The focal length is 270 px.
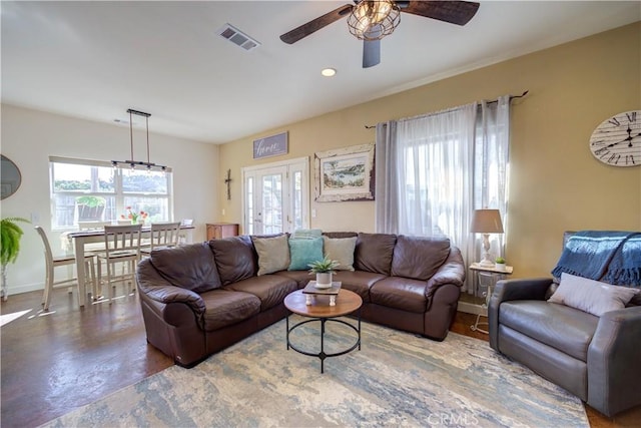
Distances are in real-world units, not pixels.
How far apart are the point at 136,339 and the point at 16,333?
1.25 m

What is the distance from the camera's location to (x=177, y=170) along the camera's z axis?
5.62m

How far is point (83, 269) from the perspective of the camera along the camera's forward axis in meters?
3.36

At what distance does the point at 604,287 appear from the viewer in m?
1.87

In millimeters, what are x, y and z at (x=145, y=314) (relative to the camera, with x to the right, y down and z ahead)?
(-1555, 891, 2369)

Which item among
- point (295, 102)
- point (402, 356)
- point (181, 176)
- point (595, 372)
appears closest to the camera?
point (595, 372)

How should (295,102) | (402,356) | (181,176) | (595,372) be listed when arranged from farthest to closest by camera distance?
(181,176)
(295,102)
(402,356)
(595,372)

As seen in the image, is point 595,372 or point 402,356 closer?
point 595,372

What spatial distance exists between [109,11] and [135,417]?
9.32ft

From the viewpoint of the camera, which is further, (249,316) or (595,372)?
(249,316)

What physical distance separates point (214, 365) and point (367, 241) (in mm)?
2166

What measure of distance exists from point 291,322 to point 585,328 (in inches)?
92.5

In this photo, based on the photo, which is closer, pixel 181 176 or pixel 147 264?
pixel 147 264

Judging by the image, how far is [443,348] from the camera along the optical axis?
7.55 feet

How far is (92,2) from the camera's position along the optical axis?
1.95m

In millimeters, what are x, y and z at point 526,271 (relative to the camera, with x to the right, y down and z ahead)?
(2122, 589, 2746)

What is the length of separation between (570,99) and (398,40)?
170 cm

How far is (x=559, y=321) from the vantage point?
178 cm

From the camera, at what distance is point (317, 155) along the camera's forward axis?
4.41 m

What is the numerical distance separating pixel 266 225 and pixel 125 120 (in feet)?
9.82

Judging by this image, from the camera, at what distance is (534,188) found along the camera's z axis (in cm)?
267

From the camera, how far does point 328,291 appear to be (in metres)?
2.23

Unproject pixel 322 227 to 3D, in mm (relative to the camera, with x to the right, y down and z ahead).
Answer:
(25, 219, 4488)
